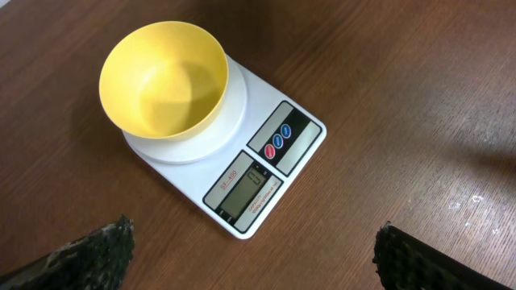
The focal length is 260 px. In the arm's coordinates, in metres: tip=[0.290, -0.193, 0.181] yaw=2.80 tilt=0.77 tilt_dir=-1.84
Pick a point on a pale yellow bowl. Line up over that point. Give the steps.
Pale yellow bowl: at (165, 72)
Going straight down, the gripper lands at: (270, 232)
Offset right in the picture ≈ -0.112 m
Offset up in the picture ≈ 0.166 m
Picture right, in the arm's axes = (cos(yaw), sin(yaw)) = (cos(2.80), sin(2.80)) = (-0.942, 0.335)
Picture up, in the arm's axes = (-sin(yaw), cos(yaw)) = (-0.335, -0.942)
Move = offset right × picture right + offset up × picture up = -0.112 × (-0.942, 0.335) + 0.166 × (-0.335, -0.942) = (0.050, -0.194) m
Target = tip + move = (0.290, -0.193) + (0.050, -0.194) = (0.340, -0.387) m
Distance to move = √(0.050² + (-0.194)²) = 0.200 m
Already lined up (within 0.02 m)? 0.200 ≥ 0.02, so no
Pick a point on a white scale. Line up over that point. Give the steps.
White scale: at (234, 167)
Going straight down, the gripper lands at: (270, 232)
Offset right in the picture ≈ -0.037 m
Offset up in the picture ≈ 0.064 m
Picture right, in the arm's axes = (cos(yaw), sin(yaw)) = (cos(2.80), sin(2.80)) = (-0.942, 0.335)
Picture up, in the arm's axes = (-sin(yaw), cos(yaw)) = (-0.335, -0.942)
Move = offset right × picture right + offset up × picture up = -0.037 × (-0.942, 0.335) + 0.064 × (-0.335, -0.942) = (0.013, -0.073) m
Target = tip + move = (0.290, -0.193) + (0.013, -0.073) = (0.303, -0.266) m
Distance to move = √(0.013² + (-0.073)²) = 0.074 m
Already lined up (within 0.02 m)? 0.074 ≥ 0.02, so no
